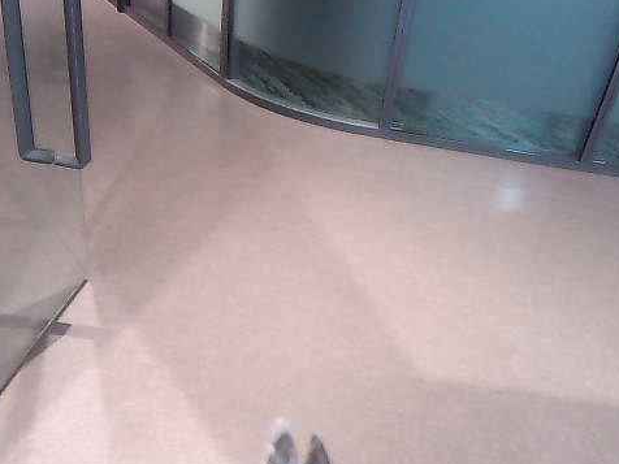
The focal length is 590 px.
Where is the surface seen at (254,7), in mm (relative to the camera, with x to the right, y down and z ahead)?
(-253, -1041, 2749)

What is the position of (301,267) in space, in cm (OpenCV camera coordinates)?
(-2.3, 9.7, 164.3)

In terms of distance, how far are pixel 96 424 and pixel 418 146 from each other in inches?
73.41

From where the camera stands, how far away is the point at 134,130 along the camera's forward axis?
91.30 inches

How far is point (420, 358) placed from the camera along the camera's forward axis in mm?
1370

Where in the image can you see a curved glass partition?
[501,26]

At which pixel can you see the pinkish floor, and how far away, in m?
(449,286), 1.652 m

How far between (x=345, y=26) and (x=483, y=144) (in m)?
0.817

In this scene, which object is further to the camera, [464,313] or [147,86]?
[147,86]

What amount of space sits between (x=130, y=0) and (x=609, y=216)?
9.862 ft

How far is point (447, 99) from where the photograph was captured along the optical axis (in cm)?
261.2

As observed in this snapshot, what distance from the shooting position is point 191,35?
320.7cm

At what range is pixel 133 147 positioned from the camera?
2.190 m

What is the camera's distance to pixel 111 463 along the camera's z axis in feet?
3.405

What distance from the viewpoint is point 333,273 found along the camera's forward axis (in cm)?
163.7

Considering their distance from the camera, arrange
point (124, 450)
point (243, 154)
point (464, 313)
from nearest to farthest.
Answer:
point (124, 450) → point (464, 313) → point (243, 154)

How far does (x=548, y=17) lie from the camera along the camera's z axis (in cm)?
237.9

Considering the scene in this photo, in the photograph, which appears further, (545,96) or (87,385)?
(545,96)

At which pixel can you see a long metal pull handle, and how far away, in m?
[73,39], 1.126 m

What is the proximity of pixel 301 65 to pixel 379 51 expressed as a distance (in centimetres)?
38.5
